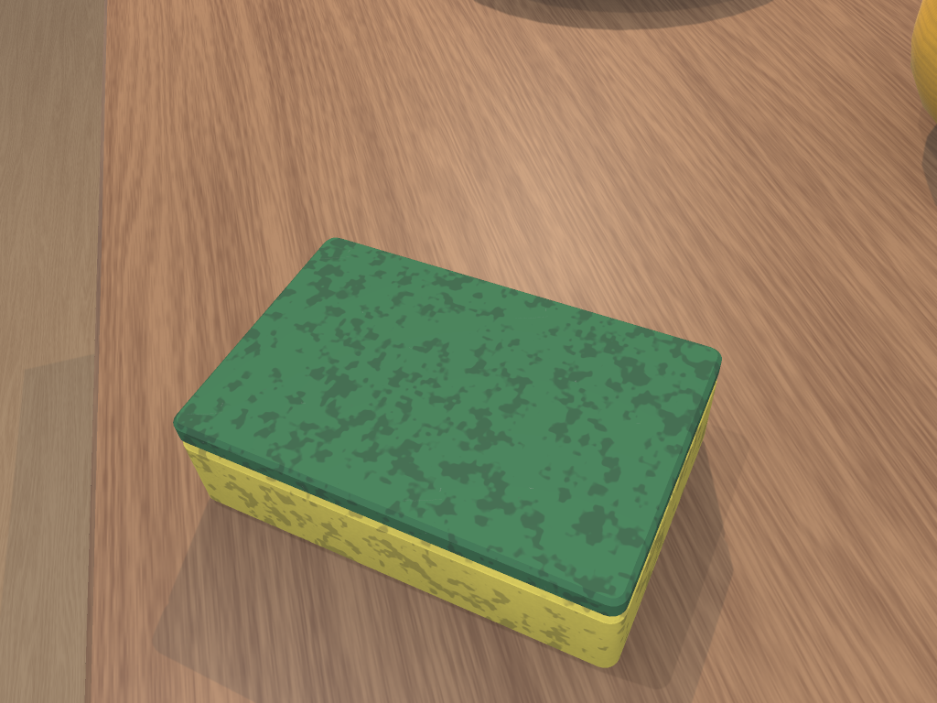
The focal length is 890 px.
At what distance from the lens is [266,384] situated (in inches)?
7.43

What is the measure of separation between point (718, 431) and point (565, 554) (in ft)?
0.225

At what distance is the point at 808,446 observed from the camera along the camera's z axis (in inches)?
8.09

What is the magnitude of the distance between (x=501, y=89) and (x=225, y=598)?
20.1cm

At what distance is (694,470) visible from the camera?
0.665ft

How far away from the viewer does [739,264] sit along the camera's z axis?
247 millimetres

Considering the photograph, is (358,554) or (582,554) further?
(358,554)

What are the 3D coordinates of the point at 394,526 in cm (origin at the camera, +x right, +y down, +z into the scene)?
(-1.4, 3.3, 16.9)

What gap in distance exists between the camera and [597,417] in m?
0.178

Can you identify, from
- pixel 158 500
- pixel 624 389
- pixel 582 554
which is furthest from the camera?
pixel 158 500

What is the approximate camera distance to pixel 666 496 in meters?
0.165

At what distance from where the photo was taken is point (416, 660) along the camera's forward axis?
177mm

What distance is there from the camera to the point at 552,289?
0.245 meters

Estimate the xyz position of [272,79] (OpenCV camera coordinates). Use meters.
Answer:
(-0.072, -0.100, 0.326)

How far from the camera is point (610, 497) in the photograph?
0.165 meters

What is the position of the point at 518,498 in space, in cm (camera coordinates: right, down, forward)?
(0.9, 2.8, 16.6)

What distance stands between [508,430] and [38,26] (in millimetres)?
2094

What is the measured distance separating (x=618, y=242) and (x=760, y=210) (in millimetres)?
44

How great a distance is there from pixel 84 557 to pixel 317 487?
3.220 feet

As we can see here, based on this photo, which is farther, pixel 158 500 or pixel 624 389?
pixel 158 500

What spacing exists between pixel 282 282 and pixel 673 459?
131 mm

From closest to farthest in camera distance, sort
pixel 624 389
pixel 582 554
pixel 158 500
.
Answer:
pixel 582 554 < pixel 624 389 < pixel 158 500
